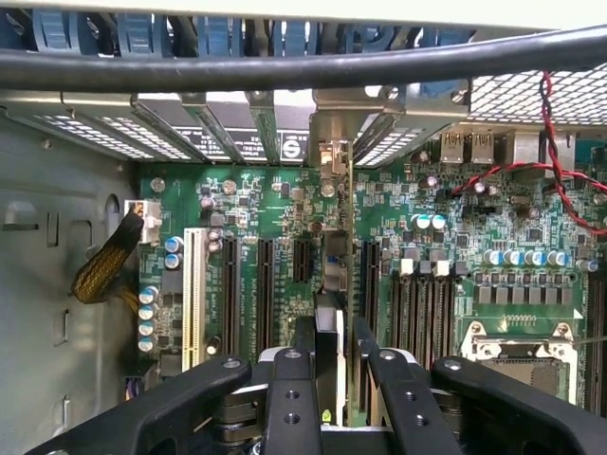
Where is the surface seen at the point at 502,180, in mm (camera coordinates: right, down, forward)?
(122, -31, 226)

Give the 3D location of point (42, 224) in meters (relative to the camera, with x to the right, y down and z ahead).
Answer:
(-0.102, -0.003, 0.144)

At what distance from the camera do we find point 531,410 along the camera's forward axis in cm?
8.1

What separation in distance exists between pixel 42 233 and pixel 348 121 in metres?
0.125

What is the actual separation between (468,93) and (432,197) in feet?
0.380

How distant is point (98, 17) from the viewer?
97 millimetres

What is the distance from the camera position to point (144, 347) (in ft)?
0.693

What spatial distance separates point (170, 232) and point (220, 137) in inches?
3.37

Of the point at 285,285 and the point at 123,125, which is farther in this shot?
the point at 285,285

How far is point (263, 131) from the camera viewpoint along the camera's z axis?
14.5cm

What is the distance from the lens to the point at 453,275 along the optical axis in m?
0.210

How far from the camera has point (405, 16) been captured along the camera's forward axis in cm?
7.0

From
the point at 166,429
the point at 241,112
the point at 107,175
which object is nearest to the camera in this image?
the point at 166,429

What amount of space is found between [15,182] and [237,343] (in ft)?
0.448

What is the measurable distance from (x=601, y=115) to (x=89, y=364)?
27.2 cm

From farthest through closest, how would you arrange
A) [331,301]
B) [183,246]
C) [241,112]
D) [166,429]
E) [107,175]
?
[183,246] > [107,175] > [331,301] > [241,112] > [166,429]

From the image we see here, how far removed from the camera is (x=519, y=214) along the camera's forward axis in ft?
0.745

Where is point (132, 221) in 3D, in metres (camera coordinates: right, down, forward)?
(-0.078, -0.005, 0.169)

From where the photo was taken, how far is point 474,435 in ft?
0.313

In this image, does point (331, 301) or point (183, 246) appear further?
point (183, 246)

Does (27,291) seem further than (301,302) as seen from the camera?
No

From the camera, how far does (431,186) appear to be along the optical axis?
215 mm

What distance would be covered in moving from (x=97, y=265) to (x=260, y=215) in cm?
9.5
